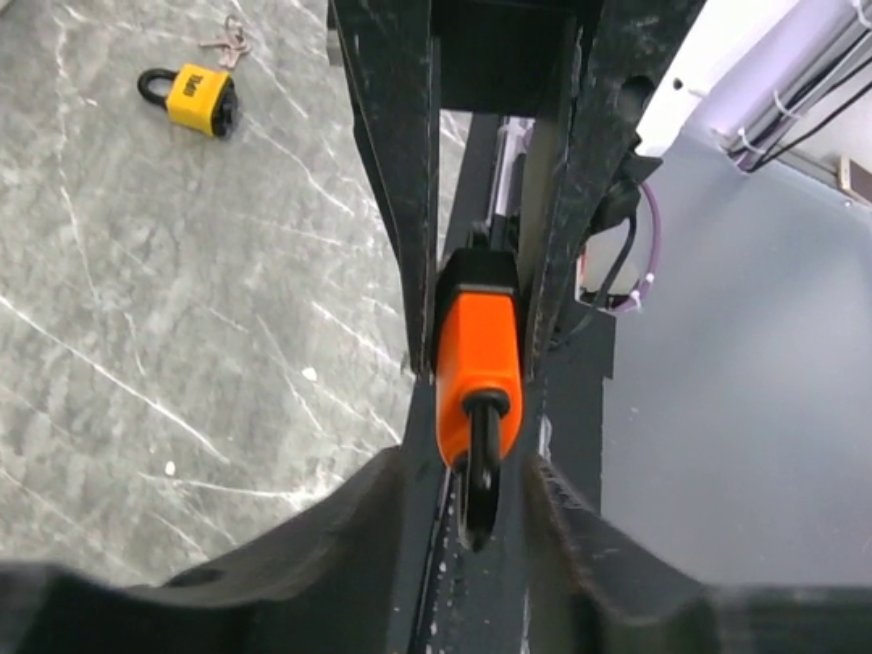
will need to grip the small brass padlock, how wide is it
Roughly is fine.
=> 5 centimeters.
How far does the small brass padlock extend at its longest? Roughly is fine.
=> 8 centimeters.
